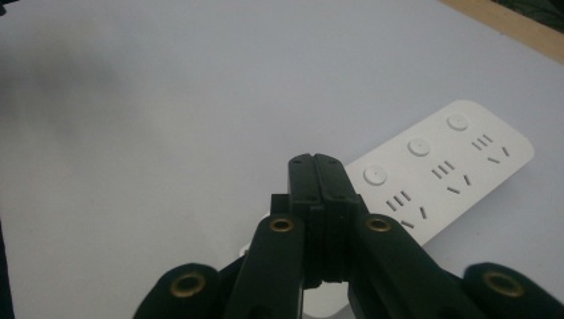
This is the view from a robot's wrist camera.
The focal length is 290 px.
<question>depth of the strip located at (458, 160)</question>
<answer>0.198 meters</answer>
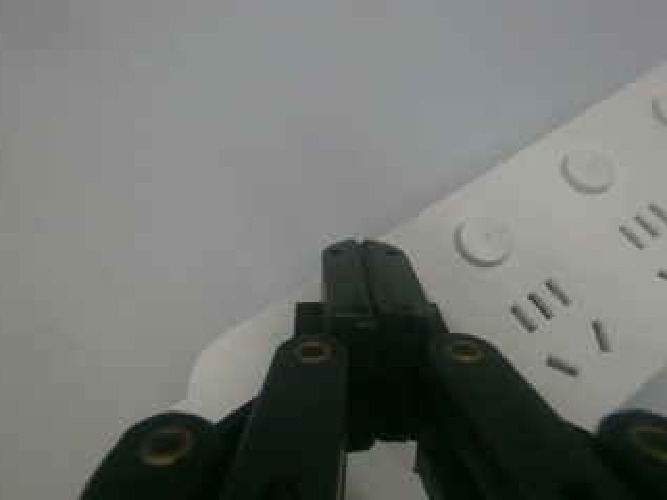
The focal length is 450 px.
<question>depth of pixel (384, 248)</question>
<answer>0.096 meters</answer>
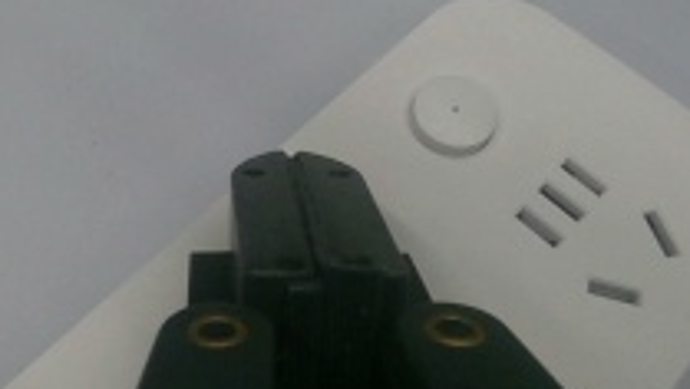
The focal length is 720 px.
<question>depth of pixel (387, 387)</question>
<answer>0.073 meters</answer>
